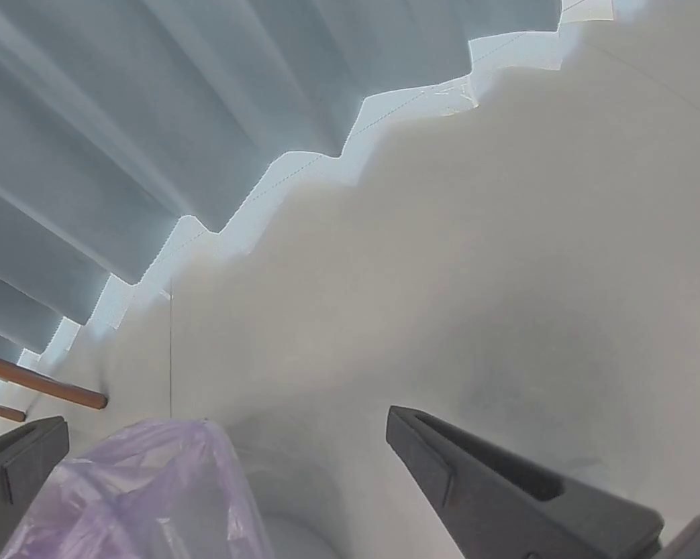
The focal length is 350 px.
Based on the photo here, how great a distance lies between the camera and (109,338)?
0.556 m

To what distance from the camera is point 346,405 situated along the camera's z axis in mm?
352

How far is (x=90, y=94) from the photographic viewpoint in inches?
11.35

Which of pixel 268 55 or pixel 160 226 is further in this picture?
pixel 160 226

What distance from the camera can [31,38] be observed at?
209mm

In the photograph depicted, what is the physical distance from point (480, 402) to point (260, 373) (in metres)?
0.245

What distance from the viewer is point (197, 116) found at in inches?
16.52

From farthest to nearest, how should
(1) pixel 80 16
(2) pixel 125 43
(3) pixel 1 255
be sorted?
(3) pixel 1 255 → (2) pixel 125 43 → (1) pixel 80 16

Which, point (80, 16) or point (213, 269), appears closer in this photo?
point (80, 16)

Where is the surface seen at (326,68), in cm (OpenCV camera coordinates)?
(-1.7, -28.8, 43.2)

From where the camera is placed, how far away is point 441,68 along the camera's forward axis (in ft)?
1.529

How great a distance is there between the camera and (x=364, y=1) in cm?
39.0

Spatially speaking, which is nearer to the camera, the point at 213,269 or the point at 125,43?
the point at 125,43

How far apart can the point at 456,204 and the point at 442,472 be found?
0.378 metres

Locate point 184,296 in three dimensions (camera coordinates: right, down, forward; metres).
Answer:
(-0.271, 0.032, 0.531)

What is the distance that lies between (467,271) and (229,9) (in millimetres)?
387

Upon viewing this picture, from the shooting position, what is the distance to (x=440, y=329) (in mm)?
357

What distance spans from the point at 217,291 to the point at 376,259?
0.253m

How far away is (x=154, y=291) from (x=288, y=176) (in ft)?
1.078

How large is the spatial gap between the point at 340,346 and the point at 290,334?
0.231 feet

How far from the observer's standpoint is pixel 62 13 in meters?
0.229

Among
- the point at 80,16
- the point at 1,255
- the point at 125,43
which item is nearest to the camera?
the point at 80,16

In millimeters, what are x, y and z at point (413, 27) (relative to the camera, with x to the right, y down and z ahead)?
(107, -333, 416)
